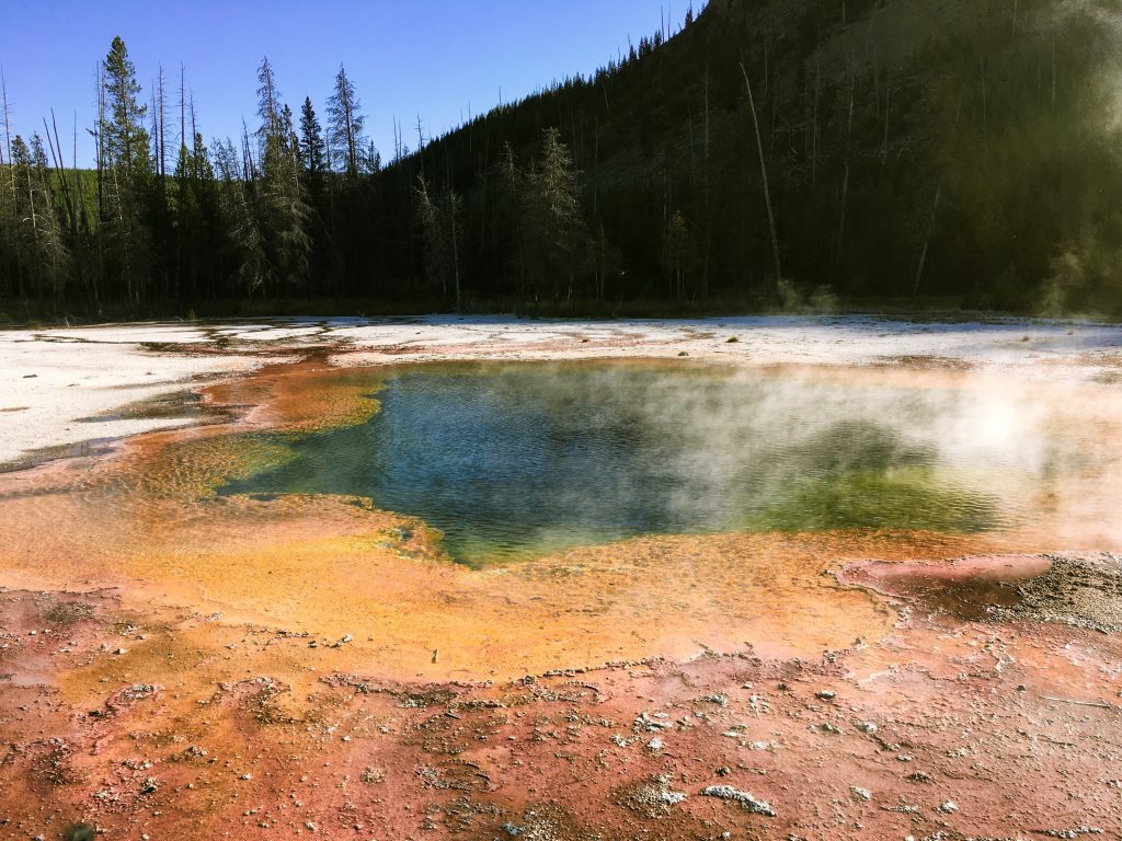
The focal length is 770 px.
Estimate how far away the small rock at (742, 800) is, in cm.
318.0
